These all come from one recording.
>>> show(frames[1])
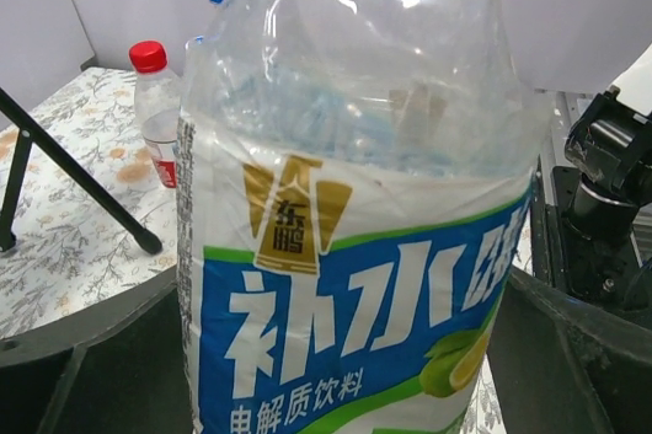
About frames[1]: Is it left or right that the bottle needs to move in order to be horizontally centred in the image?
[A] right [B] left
A
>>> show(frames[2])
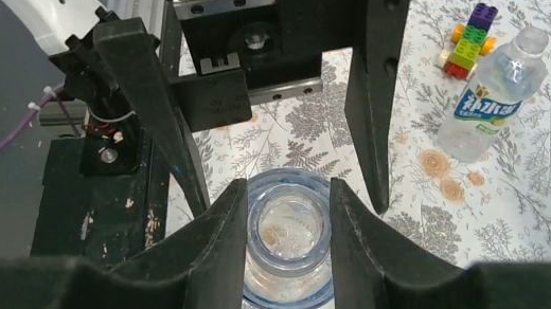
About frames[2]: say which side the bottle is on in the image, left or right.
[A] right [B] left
A
